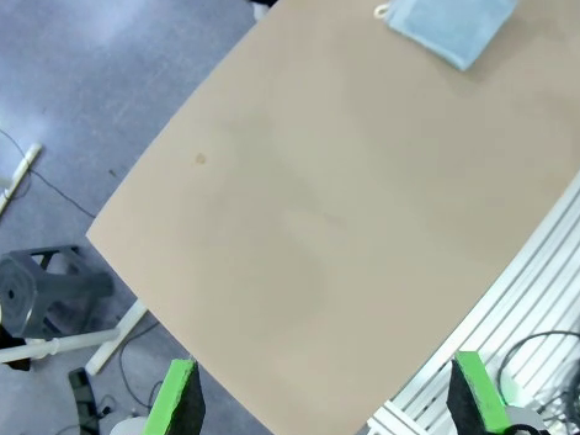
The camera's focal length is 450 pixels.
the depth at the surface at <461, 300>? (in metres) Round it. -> Roughly 0.63m
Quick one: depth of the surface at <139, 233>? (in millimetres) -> Roughly 778mm
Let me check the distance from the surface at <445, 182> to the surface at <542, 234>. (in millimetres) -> Roughly 254mm
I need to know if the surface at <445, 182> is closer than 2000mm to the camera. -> Yes
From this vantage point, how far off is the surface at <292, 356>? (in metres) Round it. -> Roughly 0.68m
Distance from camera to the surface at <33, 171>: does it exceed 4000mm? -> No
